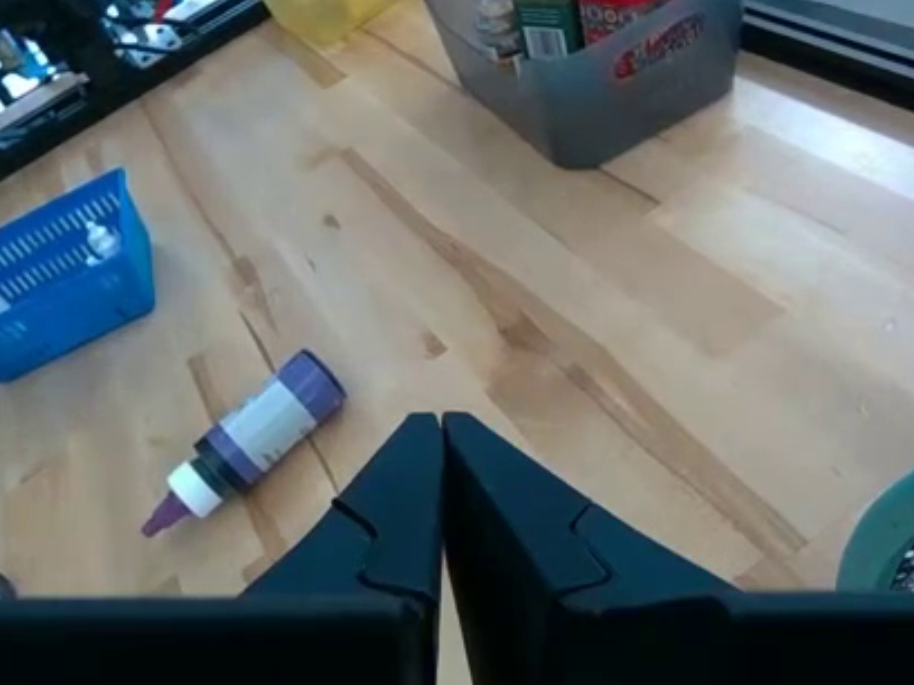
is the purple-capped bottle less than 0.058 m across
Return a boolean.
true
When the purple-capped bottle is moved to the grey bin near (583, 110), does it go right or left in the photo?
right
Judging by the image, which way, down or up, should the grey bin near (583, 110) go to reach the purple-capped bottle?
down
